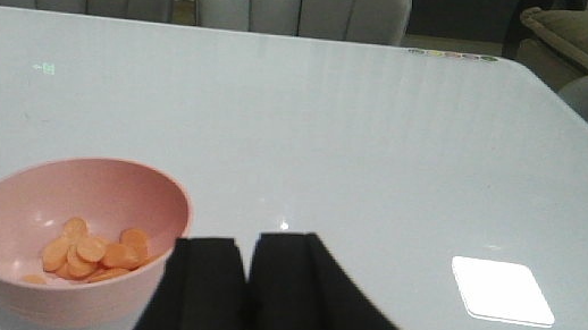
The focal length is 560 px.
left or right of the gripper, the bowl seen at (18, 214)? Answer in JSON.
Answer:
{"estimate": "left"}
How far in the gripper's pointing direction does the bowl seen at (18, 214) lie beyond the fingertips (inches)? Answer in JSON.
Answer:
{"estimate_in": 8.7}
